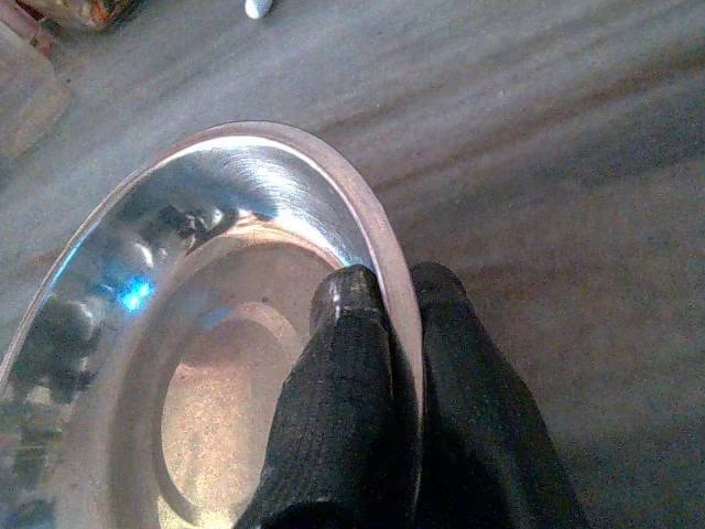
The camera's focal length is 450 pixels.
Say the depth of the surface at (303, 248). Report lengths in inches.
In camera coordinates, the surface at (303, 248) has a depth of 5.7 inches.

Say the depth of the surface at (65, 446). Report lengths in inches.
In camera coordinates, the surface at (65, 446) has a depth of 6.1 inches.

Say the depth of the surface at (32, 464). Report lengths in inches.
In camera coordinates, the surface at (32, 464) has a depth of 6.0 inches.

Say the depth of the surface at (190, 455). Report lengths in inches.
In camera coordinates, the surface at (190, 455) has a depth of 5.5 inches.

